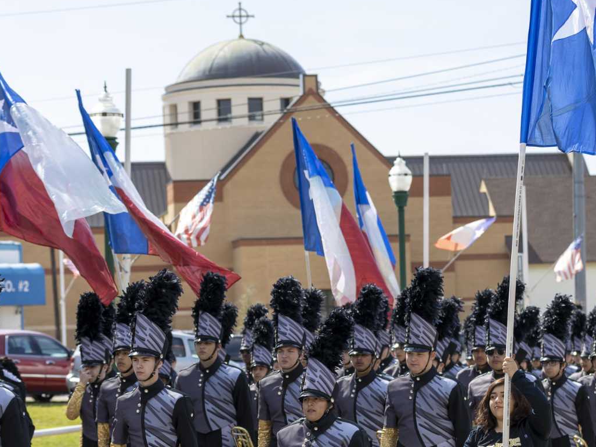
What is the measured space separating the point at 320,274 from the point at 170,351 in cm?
5330

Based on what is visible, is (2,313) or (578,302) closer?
(578,302)

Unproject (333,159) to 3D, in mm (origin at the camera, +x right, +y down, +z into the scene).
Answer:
(1702, -3026, 67264)

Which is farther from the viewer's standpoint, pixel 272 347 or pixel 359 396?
pixel 272 347

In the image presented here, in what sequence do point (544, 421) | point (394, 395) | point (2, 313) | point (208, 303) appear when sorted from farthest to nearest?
point (2, 313) > point (208, 303) > point (394, 395) > point (544, 421)

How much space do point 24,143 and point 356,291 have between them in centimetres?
558

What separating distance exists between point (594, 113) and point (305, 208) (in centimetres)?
957

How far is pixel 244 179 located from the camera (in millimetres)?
67387

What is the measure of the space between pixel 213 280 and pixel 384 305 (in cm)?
158

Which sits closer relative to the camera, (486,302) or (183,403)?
(183,403)

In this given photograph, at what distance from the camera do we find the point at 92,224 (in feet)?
195

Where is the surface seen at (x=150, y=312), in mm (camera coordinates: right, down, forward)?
(-1024, 619, 9877)

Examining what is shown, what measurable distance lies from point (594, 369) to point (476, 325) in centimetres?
159

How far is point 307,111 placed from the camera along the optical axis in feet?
224

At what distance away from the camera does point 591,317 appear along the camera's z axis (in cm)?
1509

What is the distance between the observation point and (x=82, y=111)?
1534 centimetres

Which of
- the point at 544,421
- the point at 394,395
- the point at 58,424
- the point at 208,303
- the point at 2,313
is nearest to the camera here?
the point at 544,421

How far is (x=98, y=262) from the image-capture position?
43.3ft

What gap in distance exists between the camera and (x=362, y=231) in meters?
19.4

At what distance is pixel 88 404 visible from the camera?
1257 centimetres

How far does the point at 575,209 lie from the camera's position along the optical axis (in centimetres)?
3065

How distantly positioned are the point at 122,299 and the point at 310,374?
7.41ft

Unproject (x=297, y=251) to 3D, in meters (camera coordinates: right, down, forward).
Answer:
(-0.03, 1.29, 65.20)
